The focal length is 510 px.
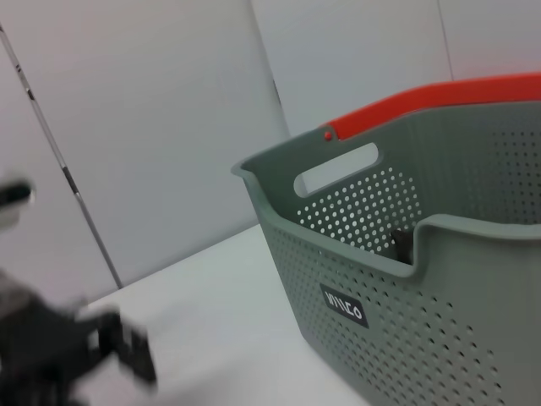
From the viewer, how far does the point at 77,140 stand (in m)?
0.792

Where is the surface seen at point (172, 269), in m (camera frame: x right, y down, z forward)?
(-0.173, 0.109, 0.857)

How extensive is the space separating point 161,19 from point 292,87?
0.231 m

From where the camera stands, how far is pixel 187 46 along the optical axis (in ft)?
2.723

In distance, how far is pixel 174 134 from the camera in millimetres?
849

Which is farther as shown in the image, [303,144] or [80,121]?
[80,121]

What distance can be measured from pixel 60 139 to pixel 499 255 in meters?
0.712

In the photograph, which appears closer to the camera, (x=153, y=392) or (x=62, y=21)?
(x=153, y=392)

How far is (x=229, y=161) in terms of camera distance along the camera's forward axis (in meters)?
0.899

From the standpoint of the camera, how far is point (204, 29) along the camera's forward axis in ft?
2.746

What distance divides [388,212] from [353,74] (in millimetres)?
225

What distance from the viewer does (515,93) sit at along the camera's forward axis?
1.563 ft

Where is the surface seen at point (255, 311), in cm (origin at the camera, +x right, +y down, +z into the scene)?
(-2.5, 13.3, 63.6)

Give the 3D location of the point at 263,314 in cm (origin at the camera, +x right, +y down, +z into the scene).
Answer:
(-1.5, 13.4, 62.3)

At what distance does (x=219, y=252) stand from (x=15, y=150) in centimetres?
34.4

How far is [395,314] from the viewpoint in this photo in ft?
1.032

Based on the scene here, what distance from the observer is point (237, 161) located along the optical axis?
35.62 inches

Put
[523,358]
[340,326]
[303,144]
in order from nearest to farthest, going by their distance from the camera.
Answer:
[523,358], [340,326], [303,144]

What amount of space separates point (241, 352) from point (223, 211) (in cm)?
38.6

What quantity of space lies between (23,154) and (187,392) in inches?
17.92

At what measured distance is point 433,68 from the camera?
1.919ft

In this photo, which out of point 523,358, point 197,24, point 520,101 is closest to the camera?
point 523,358
